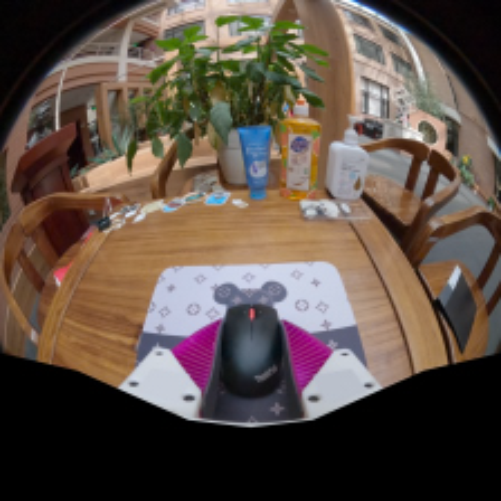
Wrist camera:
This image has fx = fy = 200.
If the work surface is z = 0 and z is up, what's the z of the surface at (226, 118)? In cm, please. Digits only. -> 17.1
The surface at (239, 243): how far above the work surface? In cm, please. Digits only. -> 0.0
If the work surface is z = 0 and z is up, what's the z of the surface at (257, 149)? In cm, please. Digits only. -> 11.2
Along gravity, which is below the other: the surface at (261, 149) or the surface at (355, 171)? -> surface at (355, 171)
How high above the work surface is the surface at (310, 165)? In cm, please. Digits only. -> 8.3
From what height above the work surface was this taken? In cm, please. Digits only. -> 20.1
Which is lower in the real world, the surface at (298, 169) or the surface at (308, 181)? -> surface at (308, 181)
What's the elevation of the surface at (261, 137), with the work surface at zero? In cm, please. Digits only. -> 13.6
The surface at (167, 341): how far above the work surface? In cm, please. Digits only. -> 0.0
